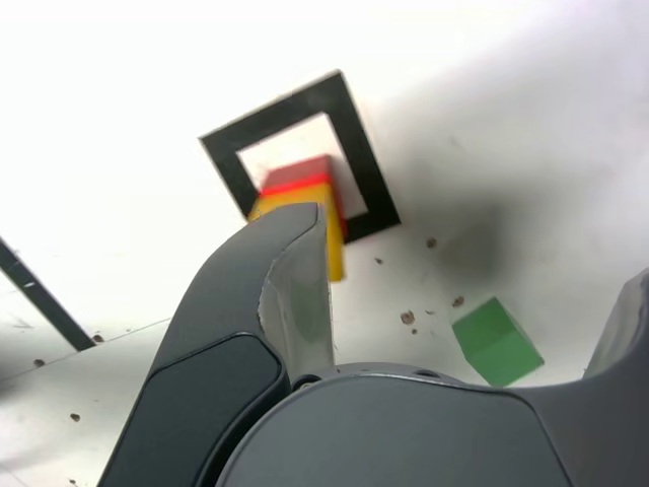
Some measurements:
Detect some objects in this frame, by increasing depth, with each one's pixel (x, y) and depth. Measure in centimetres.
yellow block: [321, 194]; 20.8 cm
red block: [318, 169]; 23.1 cm
green block: [490, 340]; 27.6 cm

